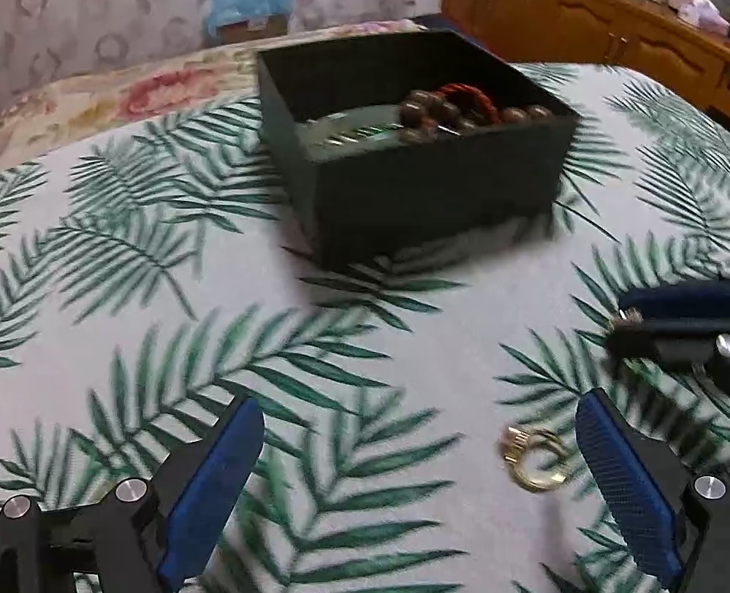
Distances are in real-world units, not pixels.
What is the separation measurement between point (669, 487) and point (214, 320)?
0.163m

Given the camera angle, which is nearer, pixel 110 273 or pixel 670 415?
pixel 670 415

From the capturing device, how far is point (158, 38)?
1.587m

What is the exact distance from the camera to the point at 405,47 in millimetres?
244

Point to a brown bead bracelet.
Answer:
(459, 116)

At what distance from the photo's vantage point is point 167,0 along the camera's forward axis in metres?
1.483

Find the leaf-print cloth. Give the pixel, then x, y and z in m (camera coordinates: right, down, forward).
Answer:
[349,386], at (-0.006, 0.032, 0.156)

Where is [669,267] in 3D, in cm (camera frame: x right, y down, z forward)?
(15.6, -1.4, 19.3)

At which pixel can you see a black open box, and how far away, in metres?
[422, 160], 0.162 metres

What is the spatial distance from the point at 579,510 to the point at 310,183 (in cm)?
14.6

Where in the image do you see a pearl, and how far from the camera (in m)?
(532,459), 0.136 m

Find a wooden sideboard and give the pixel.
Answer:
(641, 28)

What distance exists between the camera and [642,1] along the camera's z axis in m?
1.078

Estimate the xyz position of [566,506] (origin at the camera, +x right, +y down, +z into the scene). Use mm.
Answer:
(63, 70, 124)

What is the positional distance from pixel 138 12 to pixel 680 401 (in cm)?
212.7

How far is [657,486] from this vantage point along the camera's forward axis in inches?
2.72

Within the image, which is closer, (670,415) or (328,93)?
(670,415)

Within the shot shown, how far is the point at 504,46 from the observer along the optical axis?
5.380ft

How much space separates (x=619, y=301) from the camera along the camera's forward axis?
0.164 meters

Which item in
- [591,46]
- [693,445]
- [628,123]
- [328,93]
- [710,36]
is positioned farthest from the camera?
[591,46]

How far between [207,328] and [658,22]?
4.878 ft

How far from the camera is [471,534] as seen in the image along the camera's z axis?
122 millimetres
